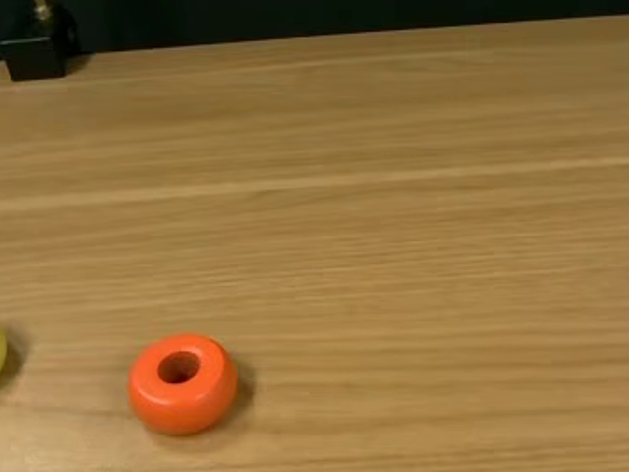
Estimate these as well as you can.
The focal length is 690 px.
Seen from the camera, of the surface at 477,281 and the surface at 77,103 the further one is the surface at 77,103.
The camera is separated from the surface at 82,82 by five hundred sixty-two millimetres.
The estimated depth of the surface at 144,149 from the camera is four hundred sixty-three millimetres.
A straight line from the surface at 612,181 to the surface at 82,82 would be four hundred eight millimetres long.
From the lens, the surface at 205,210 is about four hundred one millimetres away.
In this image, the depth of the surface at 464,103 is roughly four hundred eighty-four millimetres.
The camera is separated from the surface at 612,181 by three hundred ninety-six millimetres.
